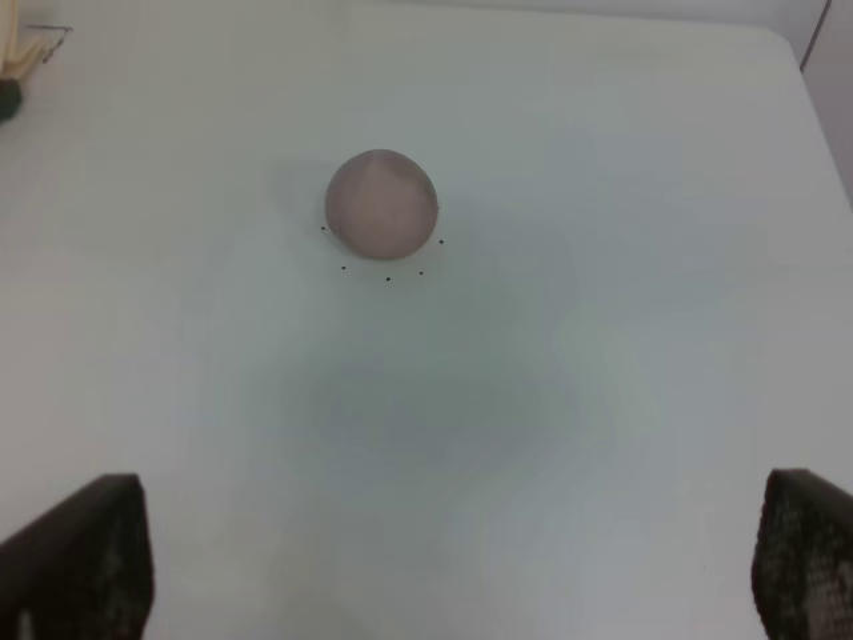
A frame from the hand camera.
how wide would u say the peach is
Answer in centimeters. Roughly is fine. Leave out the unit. 7
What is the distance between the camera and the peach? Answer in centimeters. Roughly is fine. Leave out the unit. 45
